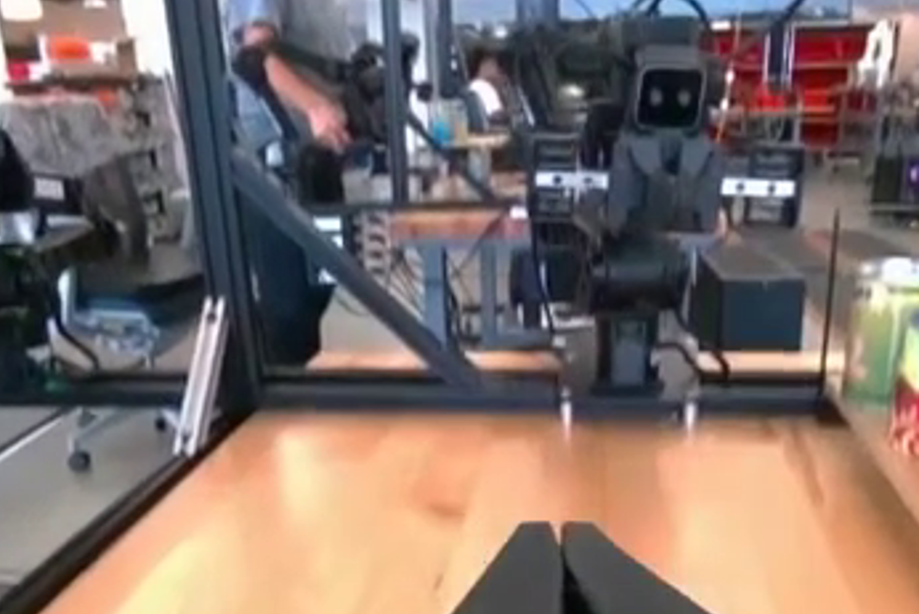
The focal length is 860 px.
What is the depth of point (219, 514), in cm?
62.0
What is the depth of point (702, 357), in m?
0.844
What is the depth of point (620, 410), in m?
0.766
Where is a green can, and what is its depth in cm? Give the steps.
Position in the image: (901, 283)
Opposite edges: (878, 402), (910, 260)
Size in pixels = √((910 - 878)² + (402 - 260)²) = 146 px
Physical size ≈ 10.6 cm
Distance = focal length · physical size / size in pixels = 860 · 10.6 / 146 = 62.4 cm
